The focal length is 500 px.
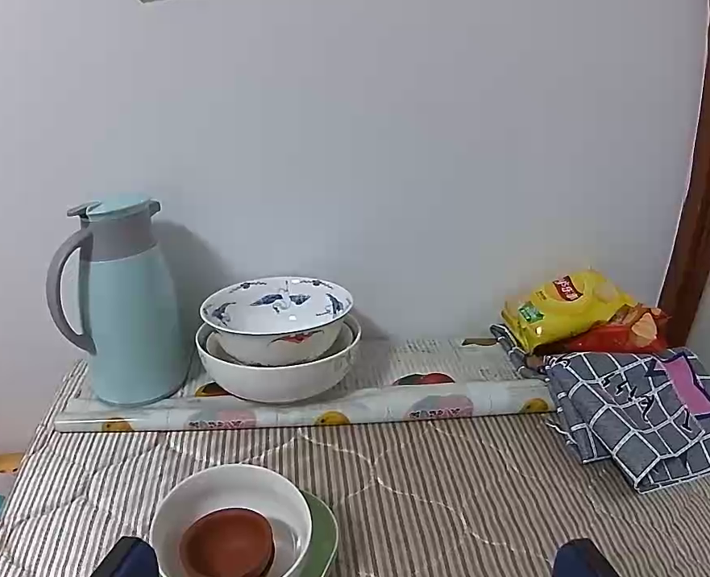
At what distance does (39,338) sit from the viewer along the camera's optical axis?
0.631 metres

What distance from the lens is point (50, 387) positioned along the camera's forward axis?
663 mm

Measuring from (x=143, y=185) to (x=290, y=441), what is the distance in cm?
36.9

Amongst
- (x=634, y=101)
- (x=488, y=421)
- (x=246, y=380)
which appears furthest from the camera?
(x=634, y=101)

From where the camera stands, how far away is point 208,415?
511 millimetres

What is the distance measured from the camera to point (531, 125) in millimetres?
631

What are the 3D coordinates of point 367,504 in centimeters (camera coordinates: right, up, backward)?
(1.1, -20.0, -42.9)

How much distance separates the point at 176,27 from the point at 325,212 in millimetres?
310

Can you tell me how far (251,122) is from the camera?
1.901 feet

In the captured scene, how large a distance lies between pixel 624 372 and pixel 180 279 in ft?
1.922

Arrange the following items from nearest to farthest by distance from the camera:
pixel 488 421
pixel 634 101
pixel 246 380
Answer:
pixel 246 380, pixel 488 421, pixel 634 101

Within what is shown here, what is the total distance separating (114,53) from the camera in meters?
0.509

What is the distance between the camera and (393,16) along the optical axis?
1.809 feet

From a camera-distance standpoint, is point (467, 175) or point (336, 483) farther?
point (467, 175)

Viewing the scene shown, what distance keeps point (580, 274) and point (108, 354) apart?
64.6 cm

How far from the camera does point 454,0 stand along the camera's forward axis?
21.65 inches

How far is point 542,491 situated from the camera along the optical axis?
45.1 centimetres

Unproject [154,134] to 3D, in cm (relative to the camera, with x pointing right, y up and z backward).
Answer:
(-24.3, 20.1, -56.2)

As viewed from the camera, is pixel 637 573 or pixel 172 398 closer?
pixel 637 573

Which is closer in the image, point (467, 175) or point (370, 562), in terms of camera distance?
point (370, 562)

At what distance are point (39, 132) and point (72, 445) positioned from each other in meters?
0.396

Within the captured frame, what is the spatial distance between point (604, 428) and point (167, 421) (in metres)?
0.478

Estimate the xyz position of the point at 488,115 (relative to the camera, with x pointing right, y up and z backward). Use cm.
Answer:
(17.3, 23.7, -62.0)
